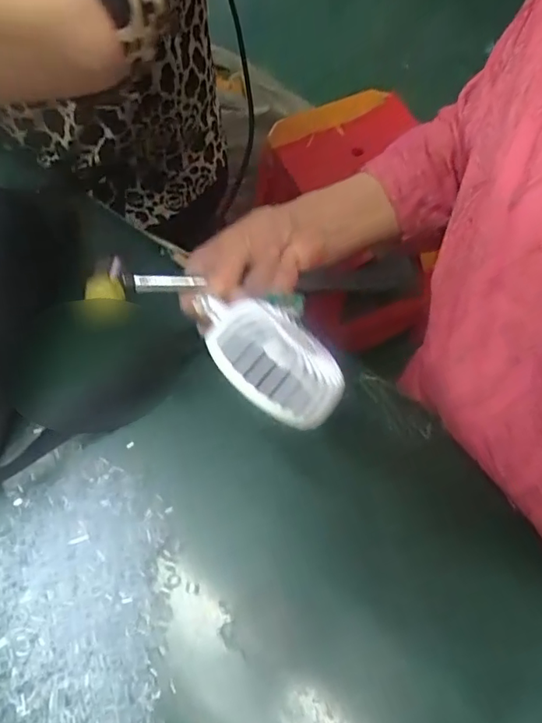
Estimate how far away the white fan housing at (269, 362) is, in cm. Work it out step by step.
Edges: (198, 295), (324, 422)
Actual size ≈ 10.8 cm
Size in the image = √((324 − 198)² + (422 − 295)²) = 179 px
Focal length ≈ 550 px
Depth = focal length × actual size ÷ size in the image = 550 × 10.8 ÷ 179 = 33.2 cm
